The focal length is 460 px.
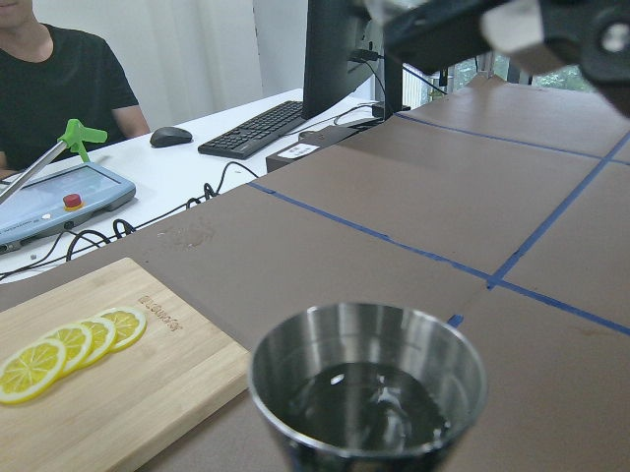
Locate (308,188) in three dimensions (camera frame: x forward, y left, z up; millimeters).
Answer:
(683, 10, 75)

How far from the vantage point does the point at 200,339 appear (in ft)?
1.286

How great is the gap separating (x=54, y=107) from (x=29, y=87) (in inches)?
3.05

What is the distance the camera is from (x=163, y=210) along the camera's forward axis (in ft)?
2.864

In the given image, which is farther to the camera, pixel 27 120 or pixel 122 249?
pixel 27 120

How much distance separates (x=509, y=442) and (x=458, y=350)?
20.4cm

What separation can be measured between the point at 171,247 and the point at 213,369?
9.33 inches

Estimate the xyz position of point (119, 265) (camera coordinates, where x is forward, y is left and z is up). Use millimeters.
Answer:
(500, 214, -29)

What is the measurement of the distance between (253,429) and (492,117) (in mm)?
812

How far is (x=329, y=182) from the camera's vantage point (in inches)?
27.42

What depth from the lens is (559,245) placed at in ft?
1.690

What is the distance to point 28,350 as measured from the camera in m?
0.378

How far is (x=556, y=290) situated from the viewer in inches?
17.63

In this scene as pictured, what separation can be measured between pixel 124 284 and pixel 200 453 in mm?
215

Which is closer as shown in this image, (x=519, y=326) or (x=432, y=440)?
(x=432, y=440)

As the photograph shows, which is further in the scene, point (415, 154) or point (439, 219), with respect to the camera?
point (415, 154)

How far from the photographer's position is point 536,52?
125mm

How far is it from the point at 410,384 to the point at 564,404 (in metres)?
0.235

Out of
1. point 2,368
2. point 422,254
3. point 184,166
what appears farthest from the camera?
point 184,166

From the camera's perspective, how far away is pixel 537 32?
0.391ft

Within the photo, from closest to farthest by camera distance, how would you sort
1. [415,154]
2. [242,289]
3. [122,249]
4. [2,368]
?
[2,368]
[242,289]
[122,249]
[415,154]

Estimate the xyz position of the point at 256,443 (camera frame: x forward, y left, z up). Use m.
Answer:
(0.323, 0.042, -0.145)

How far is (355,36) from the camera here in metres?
0.966
